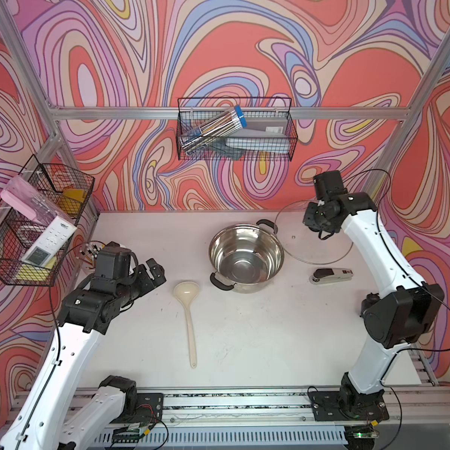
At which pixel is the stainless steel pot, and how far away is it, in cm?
(245, 258), 106.8 cm
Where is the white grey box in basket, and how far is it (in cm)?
(268, 134), 89.8 cm
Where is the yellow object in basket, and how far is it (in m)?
(72, 198), 0.791 m
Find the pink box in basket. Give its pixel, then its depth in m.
(26, 197), 0.721 m
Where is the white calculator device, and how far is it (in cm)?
(48, 246), 70.1 cm
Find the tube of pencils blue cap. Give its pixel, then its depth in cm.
(204, 137), 81.1 cm
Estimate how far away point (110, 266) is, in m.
0.51
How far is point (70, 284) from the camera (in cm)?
104.1
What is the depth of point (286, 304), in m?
0.94
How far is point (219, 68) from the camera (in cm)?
83.7
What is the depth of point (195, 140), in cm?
81.3
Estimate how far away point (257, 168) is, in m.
1.11
